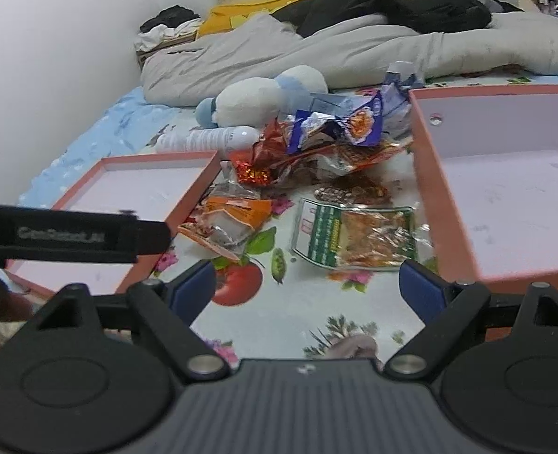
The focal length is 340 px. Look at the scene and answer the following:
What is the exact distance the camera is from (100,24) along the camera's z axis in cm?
147.3

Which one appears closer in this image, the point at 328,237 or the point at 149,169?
the point at 328,237

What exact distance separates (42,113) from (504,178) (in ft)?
5.474

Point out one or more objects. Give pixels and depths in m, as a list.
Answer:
- orange packet [228,220]: 0.443 m
- shallow orange lid [134,192]: 0.615 m
- deeper orange box [548,192]: 0.372 m
- green-and-orange packet [358,237]: 0.405 m

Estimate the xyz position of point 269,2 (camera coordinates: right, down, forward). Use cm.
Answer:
(-7.3, -126.0, 166.3)

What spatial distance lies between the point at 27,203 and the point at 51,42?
1.021 meters

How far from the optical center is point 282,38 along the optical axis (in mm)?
967

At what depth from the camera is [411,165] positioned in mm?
504

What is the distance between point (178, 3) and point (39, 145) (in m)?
1.410

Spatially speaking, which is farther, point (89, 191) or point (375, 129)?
point (89, 191)

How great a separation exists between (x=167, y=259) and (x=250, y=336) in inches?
7.09

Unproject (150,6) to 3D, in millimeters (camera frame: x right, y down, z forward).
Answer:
(-896, -1423, 1842)

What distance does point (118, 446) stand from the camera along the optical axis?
0.130 ft

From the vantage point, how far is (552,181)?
1.262 feet

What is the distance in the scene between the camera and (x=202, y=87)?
2.752 feet

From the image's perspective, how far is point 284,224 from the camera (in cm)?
46.9

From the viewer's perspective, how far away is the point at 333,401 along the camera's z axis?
51 millimetres

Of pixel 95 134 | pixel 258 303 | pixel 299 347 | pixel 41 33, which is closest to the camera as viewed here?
pixel 299 347
